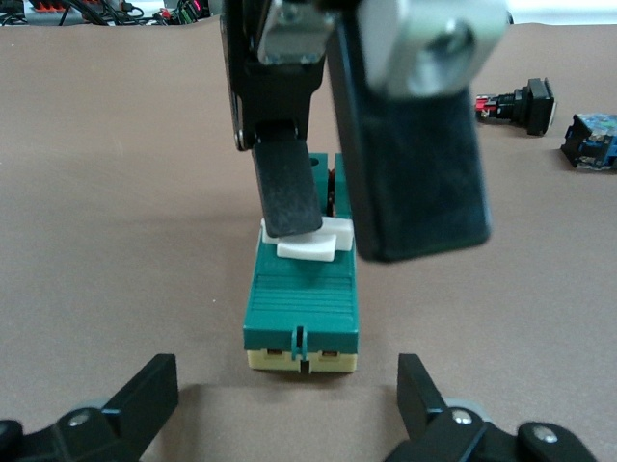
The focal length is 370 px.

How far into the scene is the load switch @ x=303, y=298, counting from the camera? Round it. 0.14 m
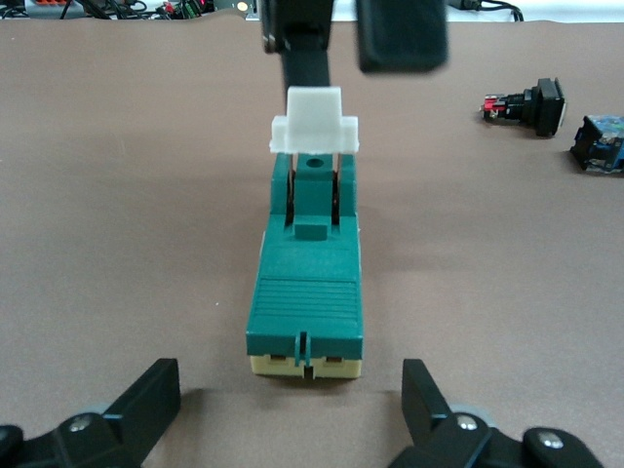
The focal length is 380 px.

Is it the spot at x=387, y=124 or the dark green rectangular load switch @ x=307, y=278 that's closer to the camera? the dark green rectangular load switch @ x=307, y=278
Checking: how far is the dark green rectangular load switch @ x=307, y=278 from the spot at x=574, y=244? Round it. 0.16 m
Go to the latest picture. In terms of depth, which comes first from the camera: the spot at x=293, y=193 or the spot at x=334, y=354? the spot at x=334, y=354
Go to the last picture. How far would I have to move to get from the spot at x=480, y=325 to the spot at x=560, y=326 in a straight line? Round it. 0.04 m
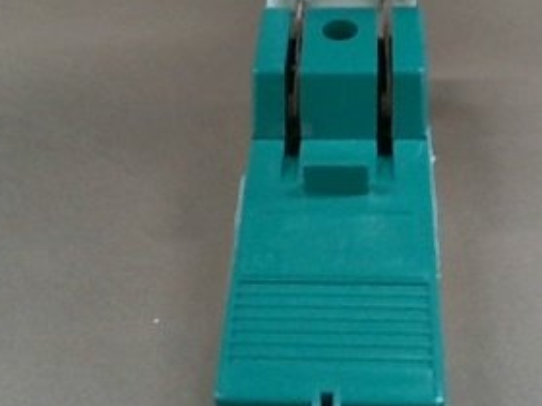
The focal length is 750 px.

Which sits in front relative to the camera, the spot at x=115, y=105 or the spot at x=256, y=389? the spot at x=256, y=389
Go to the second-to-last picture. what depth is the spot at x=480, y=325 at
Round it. 0.17 m
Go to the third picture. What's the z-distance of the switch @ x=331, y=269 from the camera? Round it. 0.15 m
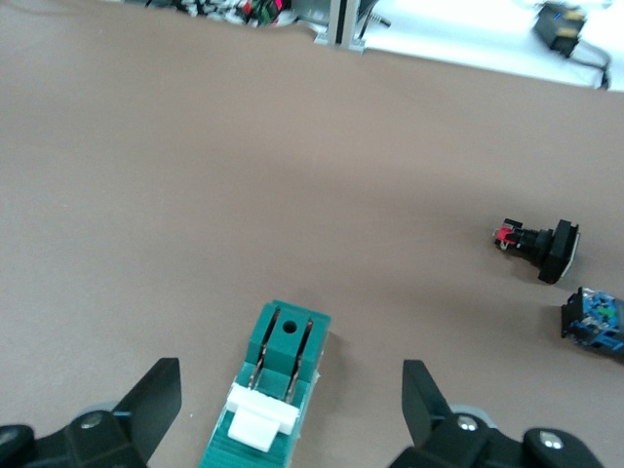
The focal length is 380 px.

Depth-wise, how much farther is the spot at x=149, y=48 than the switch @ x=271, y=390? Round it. 0.34 m
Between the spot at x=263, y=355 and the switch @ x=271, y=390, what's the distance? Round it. 0.02 m
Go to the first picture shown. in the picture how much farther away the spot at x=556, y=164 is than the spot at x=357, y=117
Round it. 0.21 m
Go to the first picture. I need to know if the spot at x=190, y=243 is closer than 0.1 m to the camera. no
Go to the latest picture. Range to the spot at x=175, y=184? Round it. 0.37 m
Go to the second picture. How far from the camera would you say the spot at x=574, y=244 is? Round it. 0.22 m
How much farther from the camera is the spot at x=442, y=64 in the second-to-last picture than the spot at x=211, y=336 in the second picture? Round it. 0.08 m
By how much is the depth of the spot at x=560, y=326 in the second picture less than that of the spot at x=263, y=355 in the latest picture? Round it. 0.05 m
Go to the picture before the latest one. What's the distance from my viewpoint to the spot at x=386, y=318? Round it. 0.14 m
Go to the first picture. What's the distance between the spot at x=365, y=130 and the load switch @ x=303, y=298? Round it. 0.09 m
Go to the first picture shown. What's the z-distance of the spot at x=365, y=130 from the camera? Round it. 0.07 m
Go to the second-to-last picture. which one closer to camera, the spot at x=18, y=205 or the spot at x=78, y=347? the spot at x=78, y=347
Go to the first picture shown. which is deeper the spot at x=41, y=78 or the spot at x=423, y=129 the spot at x=41, y=78
